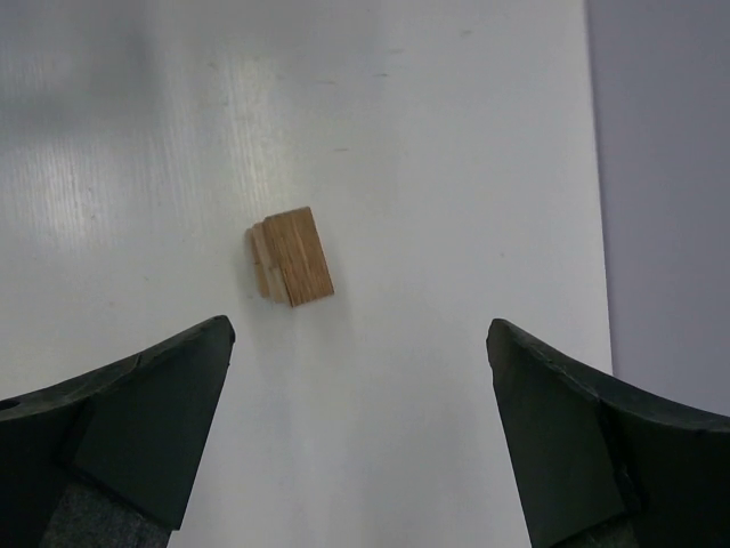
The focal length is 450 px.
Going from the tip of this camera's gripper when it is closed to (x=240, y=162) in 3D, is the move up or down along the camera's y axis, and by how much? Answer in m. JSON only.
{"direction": "up", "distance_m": 0.117}

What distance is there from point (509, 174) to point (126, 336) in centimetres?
41.5

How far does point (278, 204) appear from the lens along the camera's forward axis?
0.42m

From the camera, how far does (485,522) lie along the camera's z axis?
1.627ft

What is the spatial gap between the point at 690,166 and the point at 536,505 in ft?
1.53

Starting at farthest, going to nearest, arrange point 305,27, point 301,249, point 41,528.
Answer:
point 305,27 > point 301,249 > point 41,528

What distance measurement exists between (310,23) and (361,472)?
1.447 feet

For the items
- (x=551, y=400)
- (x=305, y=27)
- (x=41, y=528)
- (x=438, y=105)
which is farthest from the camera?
(x=438, y=105)

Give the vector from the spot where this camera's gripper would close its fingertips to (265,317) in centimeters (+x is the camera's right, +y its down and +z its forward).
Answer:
(-9.6, 2.4, 26.6)

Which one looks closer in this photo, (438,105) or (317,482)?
(317,482)

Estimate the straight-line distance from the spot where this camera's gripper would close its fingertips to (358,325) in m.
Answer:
0.30

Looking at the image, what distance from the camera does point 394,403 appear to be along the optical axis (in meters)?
0.46

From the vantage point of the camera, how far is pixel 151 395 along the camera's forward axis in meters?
0.10

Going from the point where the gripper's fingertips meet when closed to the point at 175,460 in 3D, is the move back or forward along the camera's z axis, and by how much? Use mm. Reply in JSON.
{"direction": "back", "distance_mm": 39}

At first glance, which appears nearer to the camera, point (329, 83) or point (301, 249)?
point (301, 249)

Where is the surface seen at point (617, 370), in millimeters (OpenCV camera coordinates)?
(305, 124, 557)

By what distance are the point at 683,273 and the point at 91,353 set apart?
0.57 metres

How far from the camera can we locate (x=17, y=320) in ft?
1.16

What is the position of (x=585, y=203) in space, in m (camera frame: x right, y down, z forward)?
(0.254, -0.081, 0.536)

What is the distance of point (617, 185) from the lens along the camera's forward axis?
1.717 ft

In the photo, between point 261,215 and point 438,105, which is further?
point 438,105

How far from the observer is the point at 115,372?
96mm

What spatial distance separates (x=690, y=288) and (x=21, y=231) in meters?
0.62

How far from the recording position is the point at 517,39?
502mm

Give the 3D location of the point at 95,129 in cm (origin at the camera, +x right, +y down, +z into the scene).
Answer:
(-23.2, -11.8, 36.8)

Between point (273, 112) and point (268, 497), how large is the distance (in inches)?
14.16

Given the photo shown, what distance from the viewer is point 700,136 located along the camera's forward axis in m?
0.43
